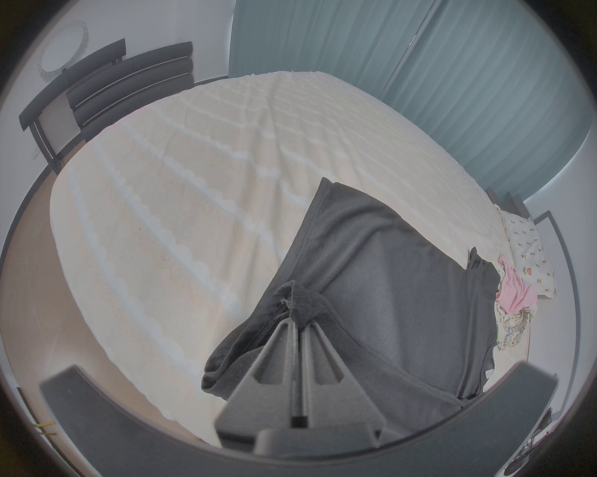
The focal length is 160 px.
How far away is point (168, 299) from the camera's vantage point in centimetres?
12.8

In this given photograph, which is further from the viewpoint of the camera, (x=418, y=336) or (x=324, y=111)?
(x=324, y=111)

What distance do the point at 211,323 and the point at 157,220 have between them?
5.34 inches

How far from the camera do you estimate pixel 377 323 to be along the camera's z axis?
0.538 ft

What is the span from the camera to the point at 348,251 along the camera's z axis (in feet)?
0.63

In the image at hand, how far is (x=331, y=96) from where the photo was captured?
505 millimetres

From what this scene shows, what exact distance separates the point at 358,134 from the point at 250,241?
40.6 centimetres

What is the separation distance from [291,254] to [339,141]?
0.953ft

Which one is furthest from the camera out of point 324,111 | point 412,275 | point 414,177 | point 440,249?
point 324,111

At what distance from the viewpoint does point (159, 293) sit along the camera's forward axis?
127mm

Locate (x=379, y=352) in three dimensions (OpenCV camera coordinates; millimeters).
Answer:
(93, 130, 148)

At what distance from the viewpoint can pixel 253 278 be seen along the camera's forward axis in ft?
0.52

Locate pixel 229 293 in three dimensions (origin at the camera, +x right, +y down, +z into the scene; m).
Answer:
(-0.067, 0.053, 0.147)

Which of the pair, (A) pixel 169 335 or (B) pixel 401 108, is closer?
(A) pixel 169 335

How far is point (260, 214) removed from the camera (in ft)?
0.62

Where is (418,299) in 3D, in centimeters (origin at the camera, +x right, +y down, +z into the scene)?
(17.5, 8.8, 19.3)

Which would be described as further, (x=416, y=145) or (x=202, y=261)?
(x=416, y=145)

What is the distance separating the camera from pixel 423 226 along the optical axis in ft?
0.90

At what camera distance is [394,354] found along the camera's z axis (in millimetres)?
150

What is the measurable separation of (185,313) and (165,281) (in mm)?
39

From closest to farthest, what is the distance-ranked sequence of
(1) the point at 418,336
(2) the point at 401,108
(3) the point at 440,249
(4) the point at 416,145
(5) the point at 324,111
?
(1) the point at 418,336, (3) the point at 440,249, (5) the point at 324,111, (4) the point at 416,145, (2) the point at 401,108

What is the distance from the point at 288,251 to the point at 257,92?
0.49 meters

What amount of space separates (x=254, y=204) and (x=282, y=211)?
0.04 m
